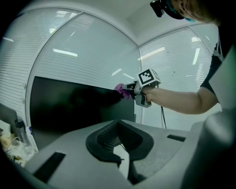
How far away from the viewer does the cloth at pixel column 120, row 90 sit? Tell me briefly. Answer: The distance between the lens and the cloth at pixel column 120, row 90 is 337 mm.
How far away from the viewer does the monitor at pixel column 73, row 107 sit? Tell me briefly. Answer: The distance between the lens and the monitor at pixel column 73, row 107 is 189 mm.
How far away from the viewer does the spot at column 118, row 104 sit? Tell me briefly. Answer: The distance between the lens and the spot at column 118, row 104 is 331 mm.
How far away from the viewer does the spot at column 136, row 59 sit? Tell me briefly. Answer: The distance between the lens and the spot at column 136, row 59 is 865 mm.
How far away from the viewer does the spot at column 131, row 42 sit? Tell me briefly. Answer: The distance between the lens and the spot at column 131, row 42 is 842 mm.
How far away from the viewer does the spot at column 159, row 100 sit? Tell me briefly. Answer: The distance between the lens and the spot at column 159, row 100 is 184 mm.
